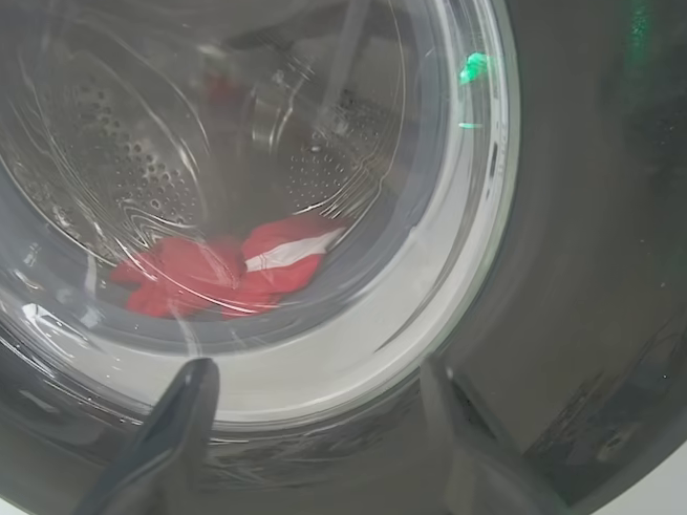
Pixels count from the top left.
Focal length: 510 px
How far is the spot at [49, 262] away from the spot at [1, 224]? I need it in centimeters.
3.7 cm
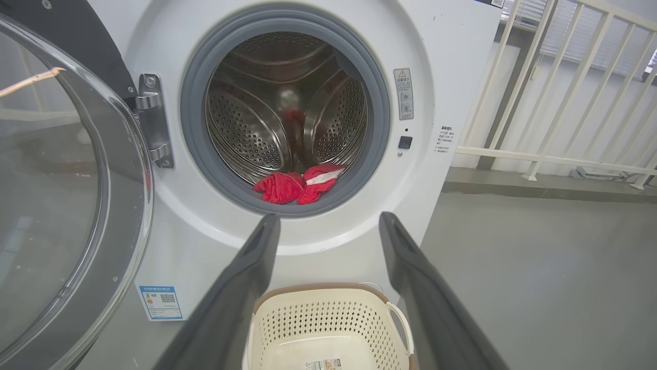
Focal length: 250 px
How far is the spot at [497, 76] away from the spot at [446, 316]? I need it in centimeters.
178.4 cm
